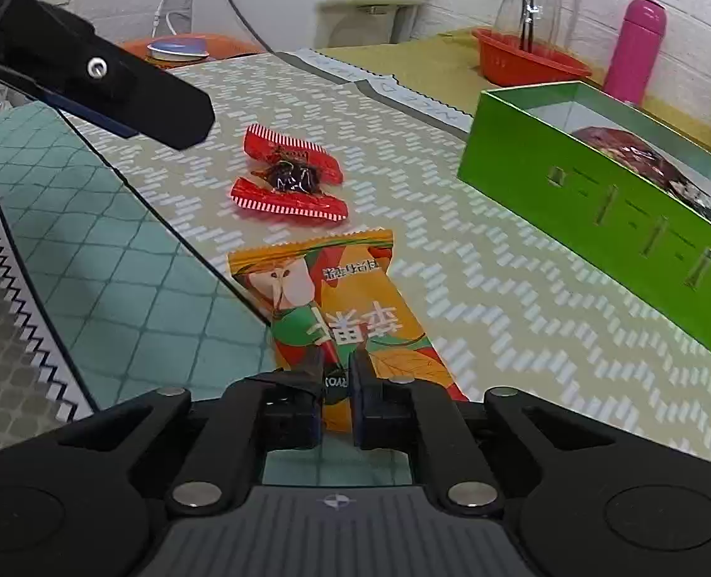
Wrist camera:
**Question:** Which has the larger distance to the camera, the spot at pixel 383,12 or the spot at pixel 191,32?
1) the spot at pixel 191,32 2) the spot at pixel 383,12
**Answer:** 1

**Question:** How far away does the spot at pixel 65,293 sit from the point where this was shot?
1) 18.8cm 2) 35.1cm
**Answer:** 1

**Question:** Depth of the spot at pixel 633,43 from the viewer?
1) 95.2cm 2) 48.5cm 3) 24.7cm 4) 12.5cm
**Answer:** 2

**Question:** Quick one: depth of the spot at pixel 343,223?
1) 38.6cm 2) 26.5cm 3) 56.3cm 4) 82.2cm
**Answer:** 2

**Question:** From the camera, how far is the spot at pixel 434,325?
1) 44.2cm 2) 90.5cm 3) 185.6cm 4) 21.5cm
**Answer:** 4

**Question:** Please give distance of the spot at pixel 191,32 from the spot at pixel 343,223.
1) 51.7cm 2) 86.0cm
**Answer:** 2

